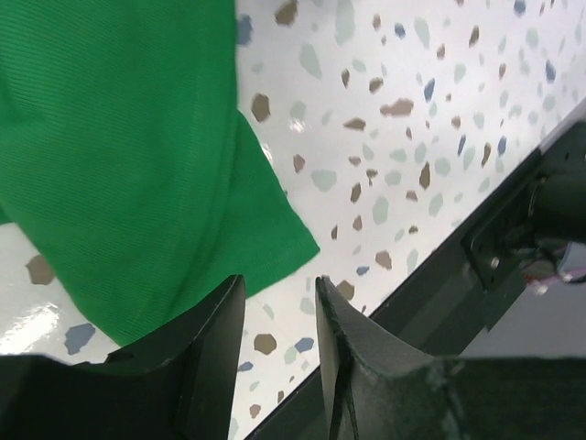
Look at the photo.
Camera-wise, the spot at pixel x=280, y=320 or the spot at pixel x=210, y=426, which is closer? Answer: the spot at pixel x=210, y=426
Is it more than 40 cm from the camera to the spot at pixel x=357, y=305? Answer yes or no. Answer: no
Any idea how far the spot at pixel x=353, y=86 is from the spot at pixel x=248, y=82? Answer: approx. 7.4 cm
